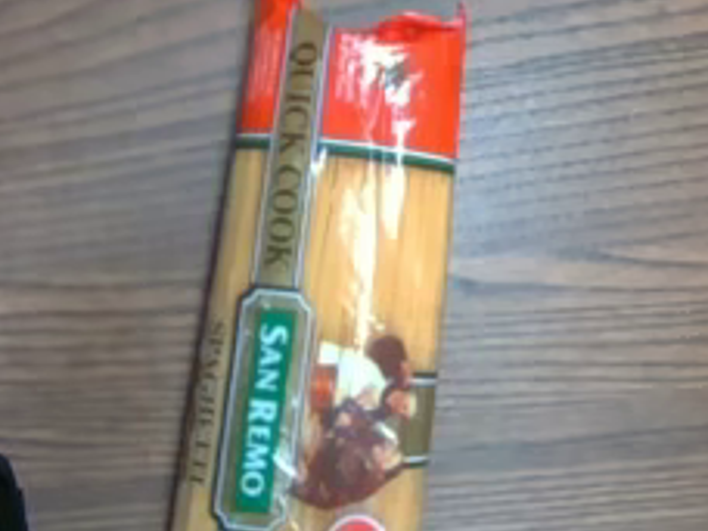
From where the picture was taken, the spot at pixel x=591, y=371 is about 398 mm away.
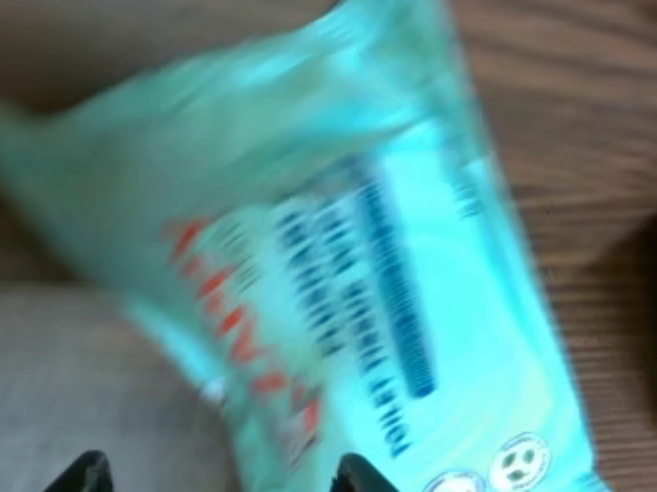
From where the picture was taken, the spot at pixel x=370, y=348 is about 111 mm away.
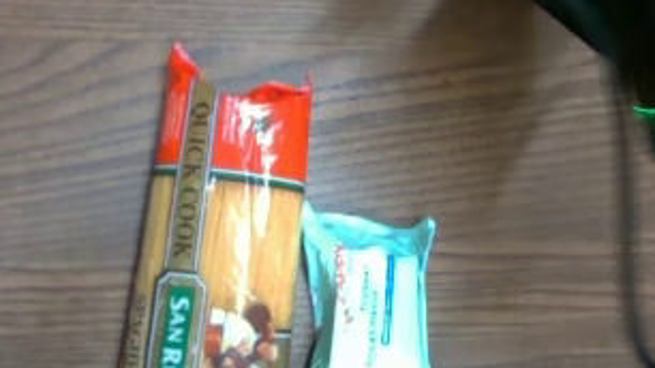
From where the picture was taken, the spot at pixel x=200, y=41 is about 402 mm away.
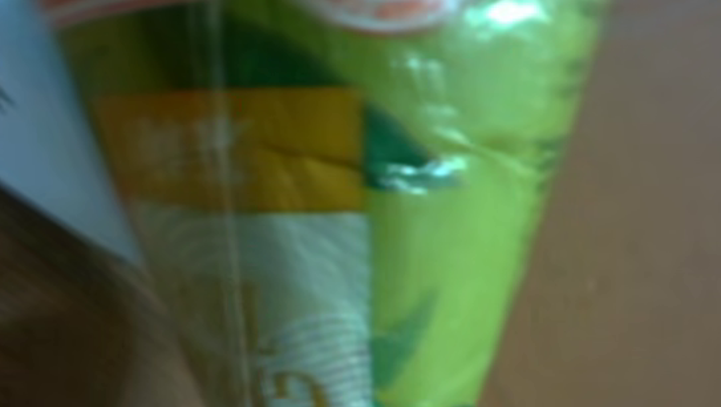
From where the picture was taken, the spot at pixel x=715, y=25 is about 184 mm away.
